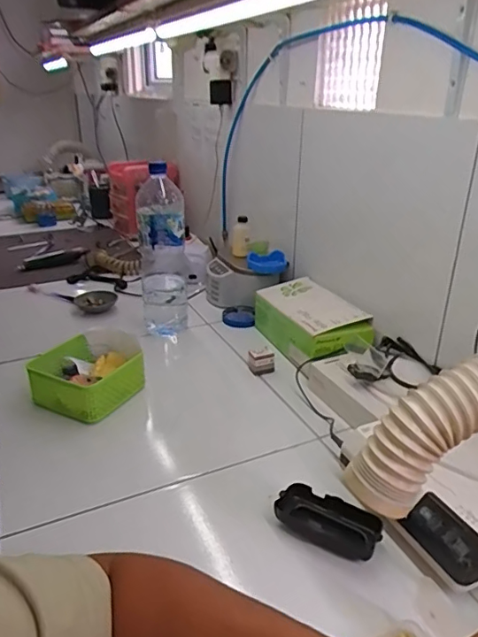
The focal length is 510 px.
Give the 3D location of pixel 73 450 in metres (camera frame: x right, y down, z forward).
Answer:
(-0.271, 0.218, 0.833)

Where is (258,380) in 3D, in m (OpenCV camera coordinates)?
(0.040, 0.130, 1.054)

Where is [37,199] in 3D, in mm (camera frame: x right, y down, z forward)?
(-736, -435, 1852)

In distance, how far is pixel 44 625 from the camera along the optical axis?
0.307 m

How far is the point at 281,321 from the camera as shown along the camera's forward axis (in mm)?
896

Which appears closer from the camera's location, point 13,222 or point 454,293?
point 454,293

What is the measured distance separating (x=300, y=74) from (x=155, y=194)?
36.3cm

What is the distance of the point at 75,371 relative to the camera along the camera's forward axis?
80.4cm

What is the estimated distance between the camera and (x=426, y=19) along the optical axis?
2.188 ft

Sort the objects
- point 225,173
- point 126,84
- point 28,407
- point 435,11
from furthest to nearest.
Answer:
point 126,84 > point 225,173 > point 28,407 > point 435,11

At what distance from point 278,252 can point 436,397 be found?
2.221 feet

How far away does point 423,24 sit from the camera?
0.679m

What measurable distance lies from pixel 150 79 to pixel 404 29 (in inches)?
67.86

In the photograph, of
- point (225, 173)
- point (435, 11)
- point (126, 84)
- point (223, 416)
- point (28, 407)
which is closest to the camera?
point (435, 11)

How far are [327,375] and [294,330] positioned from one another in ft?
0.374

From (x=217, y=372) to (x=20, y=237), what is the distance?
1019 mm

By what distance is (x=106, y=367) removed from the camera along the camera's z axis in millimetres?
790

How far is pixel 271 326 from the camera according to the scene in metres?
0.949

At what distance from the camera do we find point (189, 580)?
376 millimetres

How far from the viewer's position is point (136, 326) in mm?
1024

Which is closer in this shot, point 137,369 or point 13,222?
point 137,369

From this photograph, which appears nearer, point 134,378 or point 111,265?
point 134,378

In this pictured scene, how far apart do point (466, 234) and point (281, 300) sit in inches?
14.07
